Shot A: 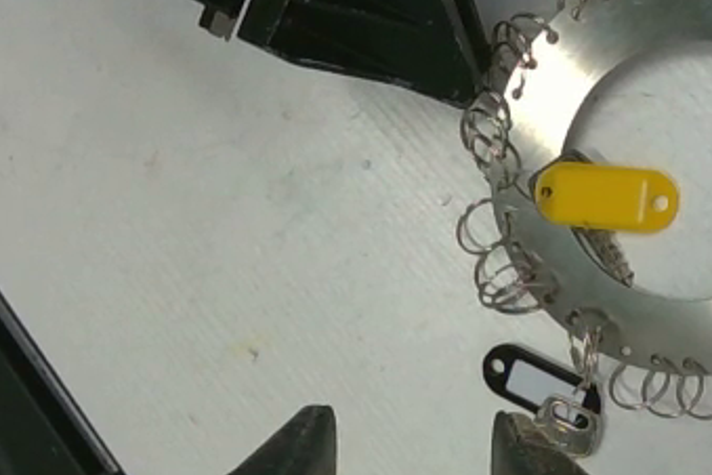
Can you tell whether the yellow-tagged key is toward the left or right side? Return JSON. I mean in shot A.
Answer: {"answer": "right"}
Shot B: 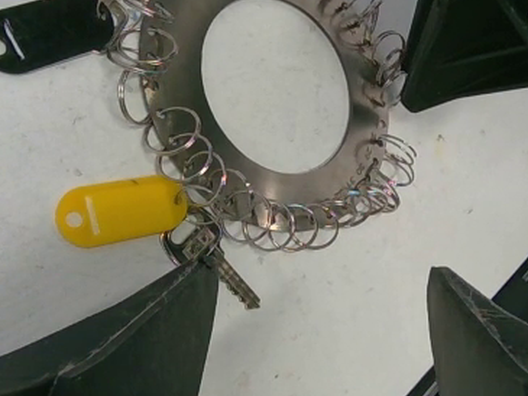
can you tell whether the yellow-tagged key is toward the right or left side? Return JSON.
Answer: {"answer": "left"}
